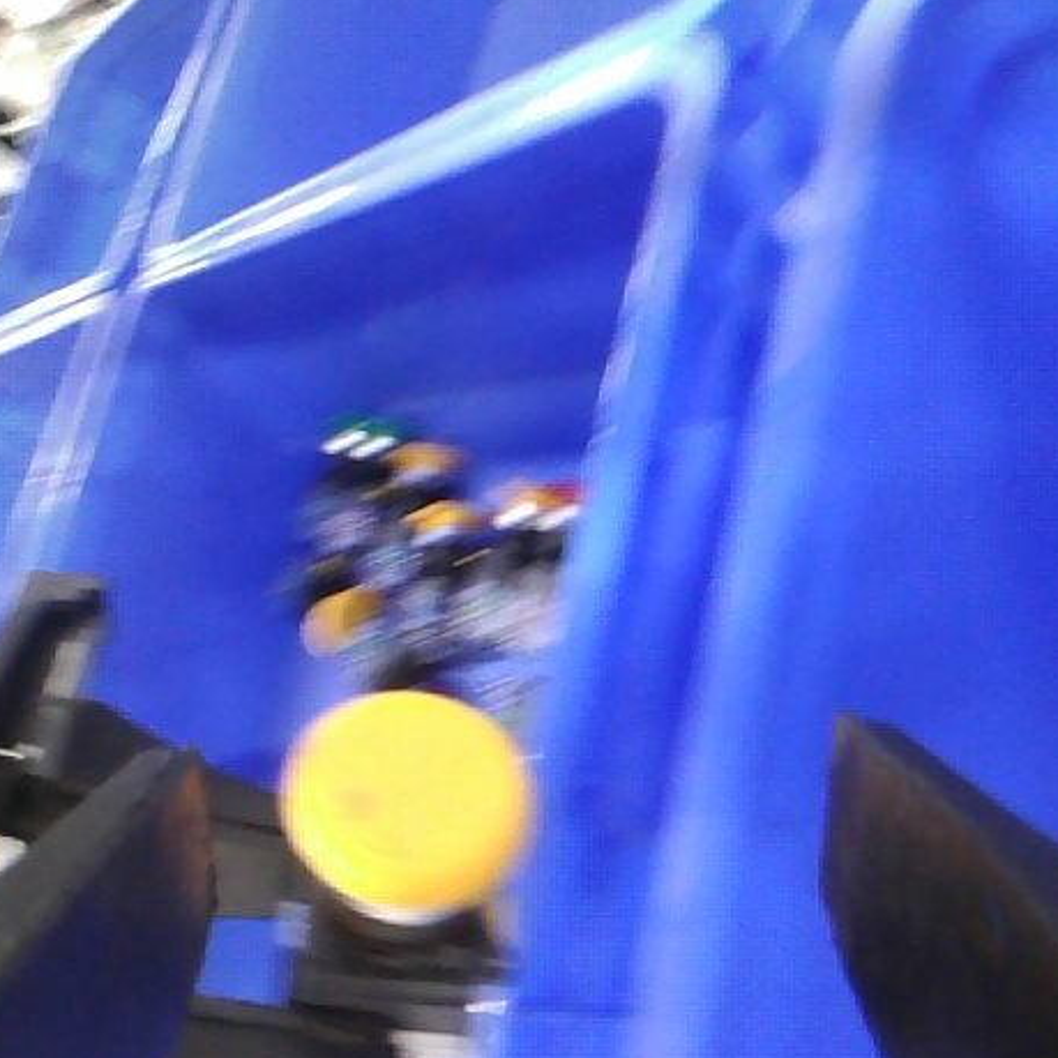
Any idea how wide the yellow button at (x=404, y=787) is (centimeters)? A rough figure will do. Around 4 centimeters
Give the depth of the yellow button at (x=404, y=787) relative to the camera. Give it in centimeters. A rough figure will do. Around 18 centimeters
